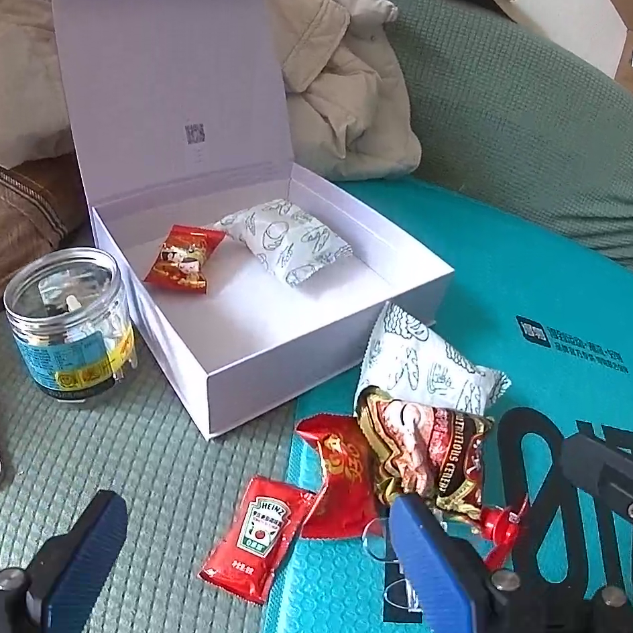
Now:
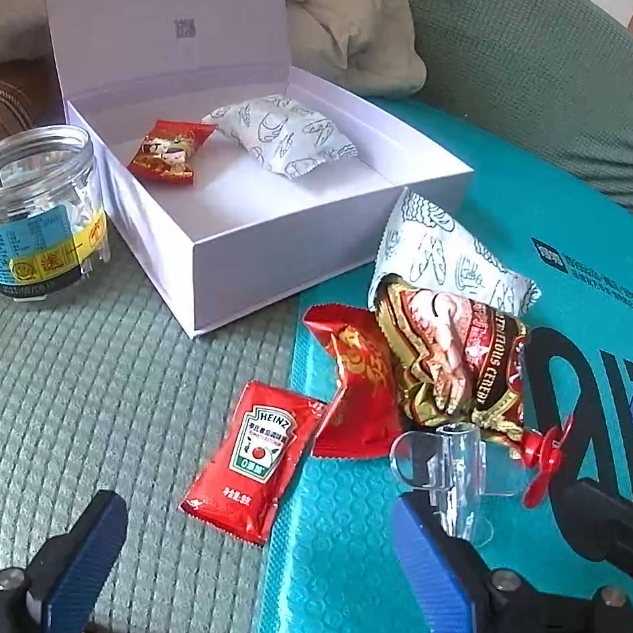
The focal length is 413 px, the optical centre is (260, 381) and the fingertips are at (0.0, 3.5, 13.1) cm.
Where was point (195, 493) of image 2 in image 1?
[210, 565]
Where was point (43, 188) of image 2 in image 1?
[85, 318]
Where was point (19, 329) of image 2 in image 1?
[63, 426]
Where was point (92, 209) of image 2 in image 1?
[122, 328]
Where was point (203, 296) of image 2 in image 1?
[216, 410]
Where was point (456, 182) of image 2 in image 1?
[436, 286]
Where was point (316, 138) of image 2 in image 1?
[313, 245]
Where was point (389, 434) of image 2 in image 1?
[365, 517]
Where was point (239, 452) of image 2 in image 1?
[244, 534]
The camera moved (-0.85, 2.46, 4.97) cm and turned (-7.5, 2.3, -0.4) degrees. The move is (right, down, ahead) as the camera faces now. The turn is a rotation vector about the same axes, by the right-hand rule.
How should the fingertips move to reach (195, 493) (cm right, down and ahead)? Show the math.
In image 1: (210, 565)
Lens distortion: too large to triangulate
Estimated depth ≈ 16.7 cm
Right of the camera ≈ -2.7 cm
Down from the camera ≈ 4.7 cm
From the fingertips = (right, down, depth) - fingertips = (-2.7, 4.7, 16.7) - (0.0, 3.5, 13.1) = (-2.7, 1.2, 3.6) cm
Would closing now pinch that exact spot? no
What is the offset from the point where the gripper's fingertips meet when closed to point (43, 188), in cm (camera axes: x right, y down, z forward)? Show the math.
In image 1: (85, 318)
Lens distortion: too large to triangulate
Estimated depth ≈ 15.5 cm
Right of the camera ≈ -9.9 cm
Down from the camera ≈ -8.8 cm
From the fingertips = (right, down, depth) - fingertips = (-9.9, -8.8, 15.5) - (0.0, 3.5, 13.1) = (-9.9, -12.3, 2.4) cm
Would closing now pinch that exact spot? no
